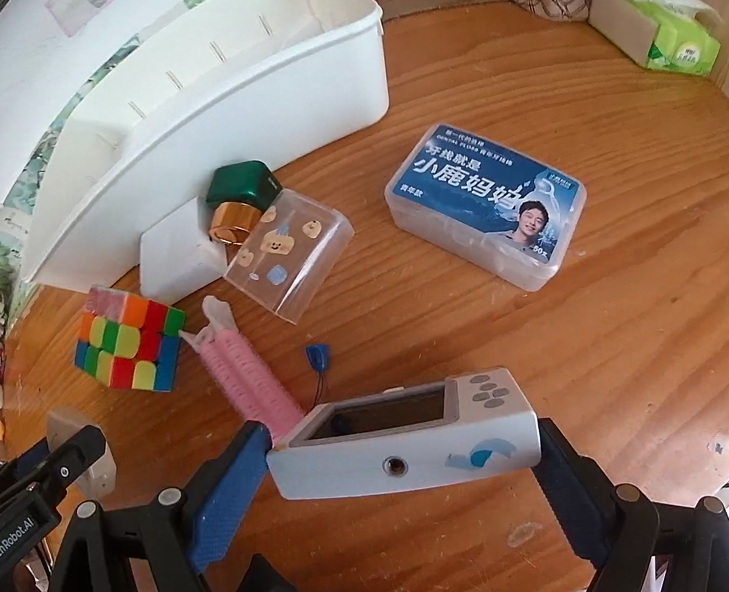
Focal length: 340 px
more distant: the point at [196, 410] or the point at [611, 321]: point at [196, 410]
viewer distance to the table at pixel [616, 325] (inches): 5.7
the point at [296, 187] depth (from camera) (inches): 8.4
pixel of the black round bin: not in this picture
